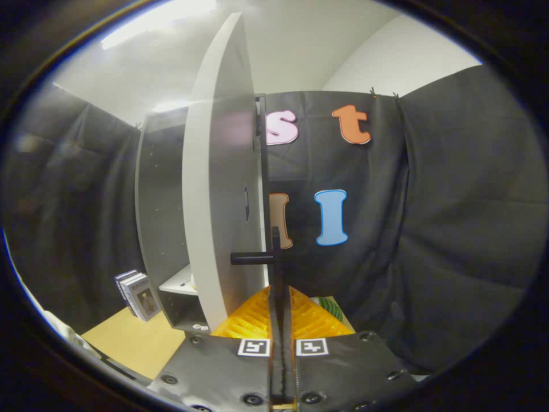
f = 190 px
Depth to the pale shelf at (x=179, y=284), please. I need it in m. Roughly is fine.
~0.50 meters.
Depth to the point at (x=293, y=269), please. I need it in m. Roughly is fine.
~0.92 meters.
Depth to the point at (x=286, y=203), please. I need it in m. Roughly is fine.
~0.87 meters.
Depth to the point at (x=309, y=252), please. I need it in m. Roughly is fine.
~0.90 meters.
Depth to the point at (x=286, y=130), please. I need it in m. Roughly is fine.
~0.84 meters.
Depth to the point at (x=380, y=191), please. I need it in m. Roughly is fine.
~0.80 meters.
